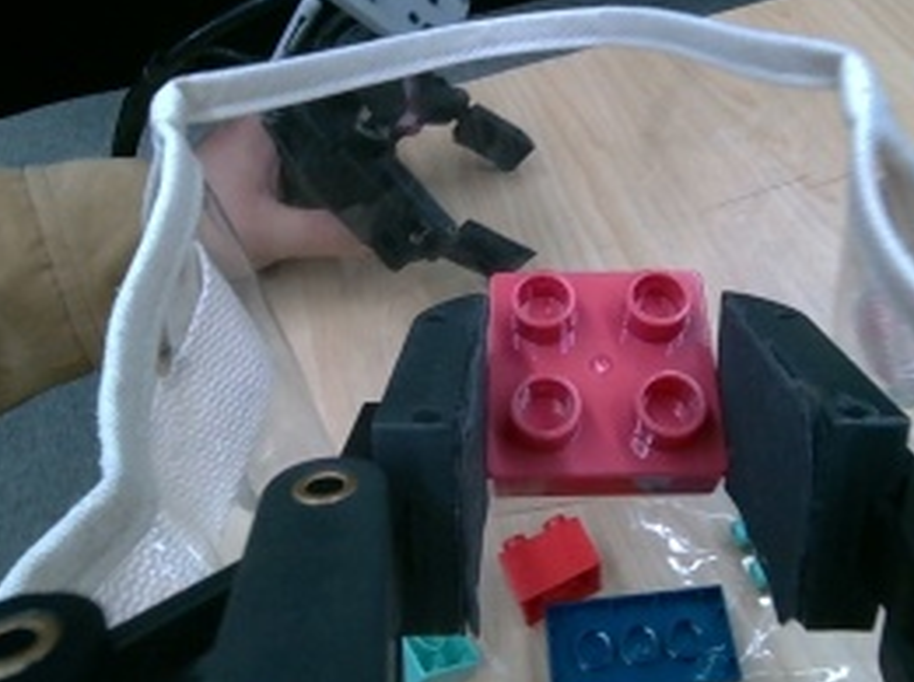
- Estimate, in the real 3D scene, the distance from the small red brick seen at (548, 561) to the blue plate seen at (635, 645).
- 4.2 centimetres.
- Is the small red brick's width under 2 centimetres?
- No.
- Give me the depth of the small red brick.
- 26.3 centimetres.
